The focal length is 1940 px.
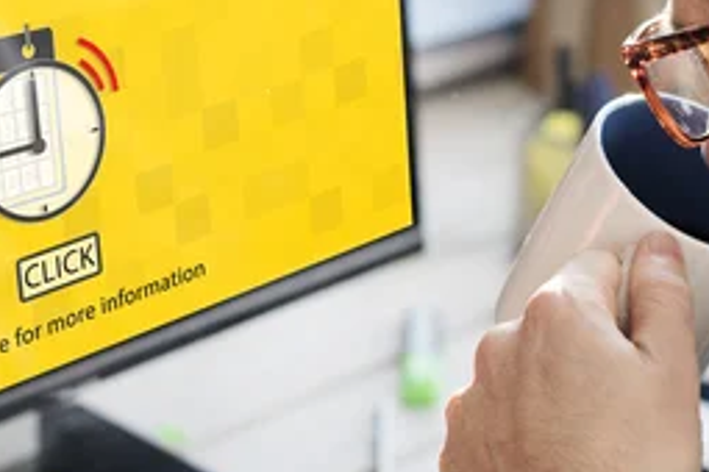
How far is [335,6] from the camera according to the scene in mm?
1264

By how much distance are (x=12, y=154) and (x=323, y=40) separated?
0.23 m

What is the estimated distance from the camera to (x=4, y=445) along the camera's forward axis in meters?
1.36

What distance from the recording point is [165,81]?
1.19 meters

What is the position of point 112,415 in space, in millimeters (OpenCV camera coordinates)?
(-179, 133, 1438)

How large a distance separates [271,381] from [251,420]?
55 millimetres

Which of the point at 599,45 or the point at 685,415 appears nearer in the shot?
the point at 685,415

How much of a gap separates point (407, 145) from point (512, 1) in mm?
708

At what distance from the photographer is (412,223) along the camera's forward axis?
136cm

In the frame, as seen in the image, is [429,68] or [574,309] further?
[429,68]

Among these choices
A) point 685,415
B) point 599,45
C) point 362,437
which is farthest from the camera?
point 599,45

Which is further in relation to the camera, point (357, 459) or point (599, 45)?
point (599, 45)

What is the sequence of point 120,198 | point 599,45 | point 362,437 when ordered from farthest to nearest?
point 599,45 → point 362,437 → point 120,198

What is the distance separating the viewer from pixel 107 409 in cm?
144

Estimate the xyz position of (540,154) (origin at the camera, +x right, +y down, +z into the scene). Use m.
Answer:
(0.16, -0.07, 1.64)

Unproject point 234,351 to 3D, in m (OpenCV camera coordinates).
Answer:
(-0.09, 0.09, 1.53)

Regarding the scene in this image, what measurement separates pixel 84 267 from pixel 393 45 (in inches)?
10.4

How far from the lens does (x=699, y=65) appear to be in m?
1.06

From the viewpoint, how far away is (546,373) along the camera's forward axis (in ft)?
3.41

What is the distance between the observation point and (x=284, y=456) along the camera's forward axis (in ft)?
4.59

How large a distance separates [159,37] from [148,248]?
0.14 meters

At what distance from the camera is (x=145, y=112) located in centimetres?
119
